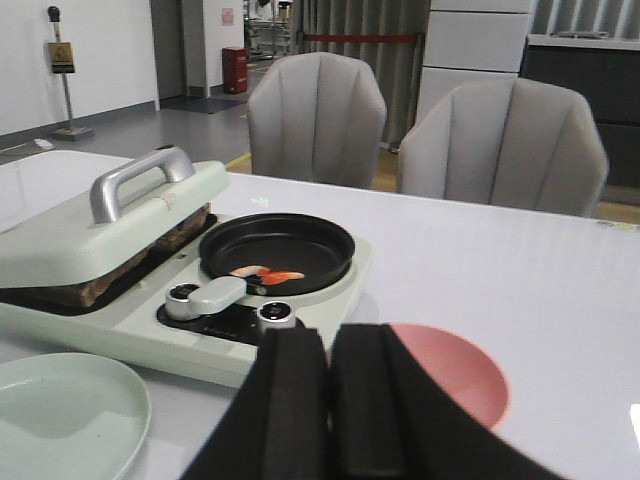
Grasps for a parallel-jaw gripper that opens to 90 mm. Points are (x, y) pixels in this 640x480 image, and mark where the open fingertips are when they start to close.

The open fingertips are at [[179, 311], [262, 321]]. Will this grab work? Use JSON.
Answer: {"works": true}

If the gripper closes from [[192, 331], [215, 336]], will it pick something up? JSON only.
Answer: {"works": false, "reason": "too_narrow"}

